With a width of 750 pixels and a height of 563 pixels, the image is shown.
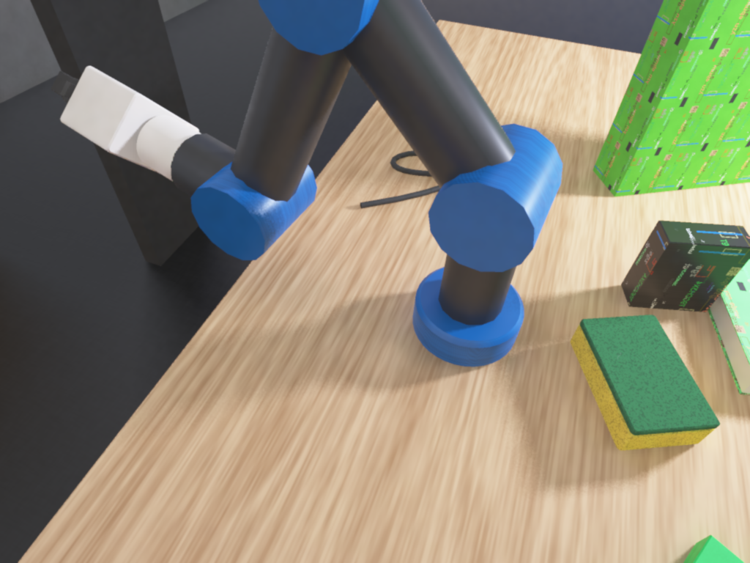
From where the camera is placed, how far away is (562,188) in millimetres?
586

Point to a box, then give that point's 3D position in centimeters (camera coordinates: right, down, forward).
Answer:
(685, 265), at (26.4, -1.3, 42.2)

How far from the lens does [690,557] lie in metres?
0.315

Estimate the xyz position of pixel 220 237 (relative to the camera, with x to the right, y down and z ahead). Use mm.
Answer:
(-126, -36, 404)

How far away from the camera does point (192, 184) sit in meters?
0.405

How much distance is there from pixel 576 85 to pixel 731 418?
0.555 m

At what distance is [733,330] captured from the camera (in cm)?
42.7

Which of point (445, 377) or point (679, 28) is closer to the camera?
point (445, 377)

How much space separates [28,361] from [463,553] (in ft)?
4.322

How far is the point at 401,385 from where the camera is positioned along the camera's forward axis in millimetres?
402

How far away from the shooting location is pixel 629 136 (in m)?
0.540

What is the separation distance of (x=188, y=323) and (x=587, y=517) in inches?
47.30

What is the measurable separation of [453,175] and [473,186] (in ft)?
0.067

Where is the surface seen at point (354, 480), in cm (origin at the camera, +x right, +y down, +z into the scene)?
(-1.5, 14.0, 35.0)

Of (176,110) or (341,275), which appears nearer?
(341,275)

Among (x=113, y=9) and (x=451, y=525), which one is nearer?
(x=451, y=525)

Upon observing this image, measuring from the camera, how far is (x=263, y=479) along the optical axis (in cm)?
34.9

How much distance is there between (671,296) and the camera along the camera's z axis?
45.0cm
